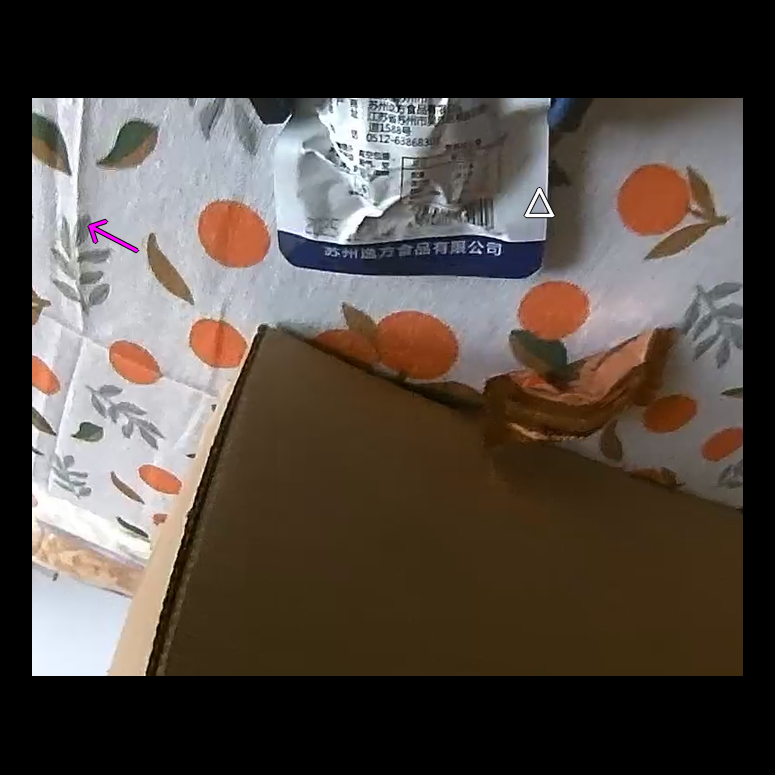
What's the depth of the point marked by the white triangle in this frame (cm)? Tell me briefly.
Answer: Looks like 12.1 cm.
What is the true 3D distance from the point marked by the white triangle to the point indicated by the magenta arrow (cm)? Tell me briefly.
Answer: approx 12.7 cm
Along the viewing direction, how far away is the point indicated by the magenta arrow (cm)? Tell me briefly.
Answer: Close to 14.3 cm.
